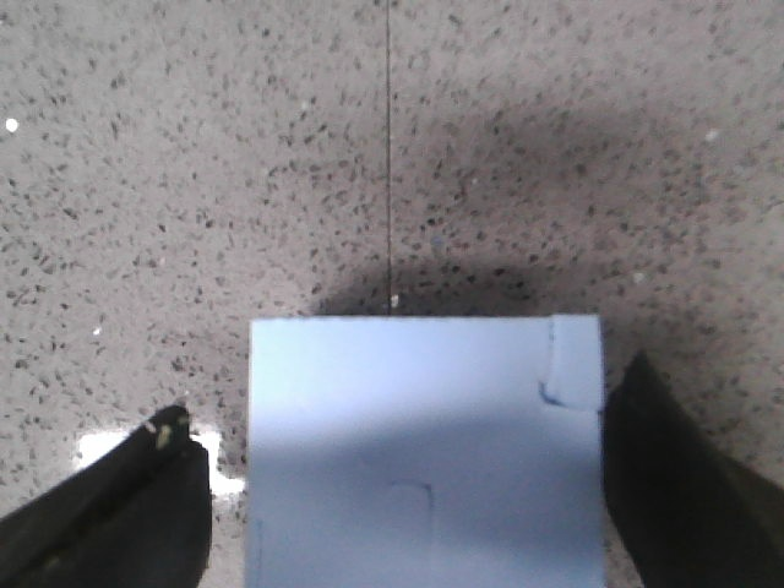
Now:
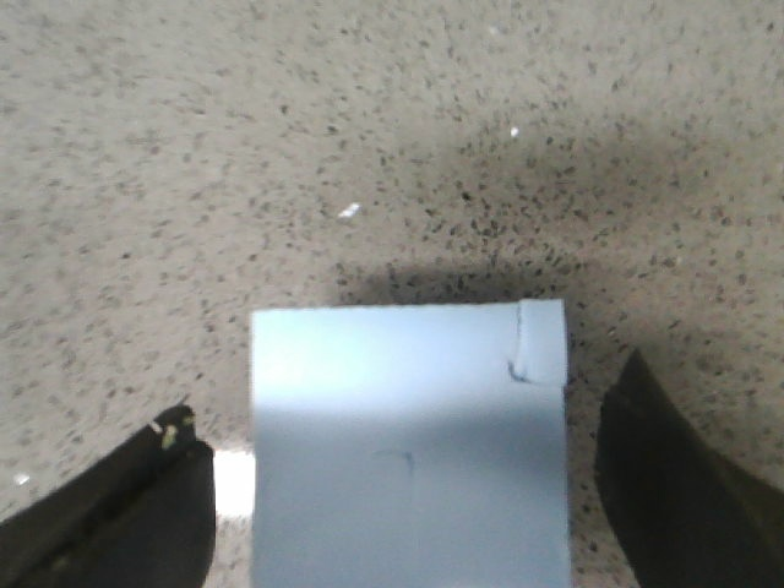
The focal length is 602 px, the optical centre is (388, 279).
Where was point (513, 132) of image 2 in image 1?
[7, 124]
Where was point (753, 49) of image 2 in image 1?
[248, 48]
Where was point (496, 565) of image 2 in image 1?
out of view
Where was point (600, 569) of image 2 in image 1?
hidden
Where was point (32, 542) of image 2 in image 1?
on the gripper
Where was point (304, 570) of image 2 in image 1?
out of view
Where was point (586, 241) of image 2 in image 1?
[73, 240]
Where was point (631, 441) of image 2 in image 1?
on the gripper
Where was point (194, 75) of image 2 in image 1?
out of view
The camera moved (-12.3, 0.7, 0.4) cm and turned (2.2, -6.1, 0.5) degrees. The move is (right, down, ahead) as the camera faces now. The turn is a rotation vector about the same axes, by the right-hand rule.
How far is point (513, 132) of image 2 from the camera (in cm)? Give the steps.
Match in image 1: (7, 124)
Lens distortion: small
Without the rotation = (7, 124) rotated by (-2.2, 6.1, -0.5) degrees = (93, 159)
Disparity in x = 93 - 513 = -420 px
Pixels from centre = 93 - 388 = -295 px
Depth = (focal length * move right - pixels from centre * move ahead) / disparity = (602 * (-12.3) - (-295) * 0.4) / (-420) = (-7404.6 - (-118)) / (-420) = -7286.6 / (-420) = 17.3 cm
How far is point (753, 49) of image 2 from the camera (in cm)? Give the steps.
Match in image 1: (248, 48)
Lens distortion: small
Without the rotation = (248, 48) rotated by (-2.2, 6.1, -0.5) degrees = (314, 79)
Disparity in x = 314 - 753 = -439 px
Pixels from centre = 314 - 388 = -74 px
Depth = (focal length * move right - pixels from centre * move ahead) / disparity = (602 * (-12.3) - (-74) * 0.4) / (-439) = (-7404.6 - (-29.6)) / (-439) = -7375 / (-439) = 16.8 cm
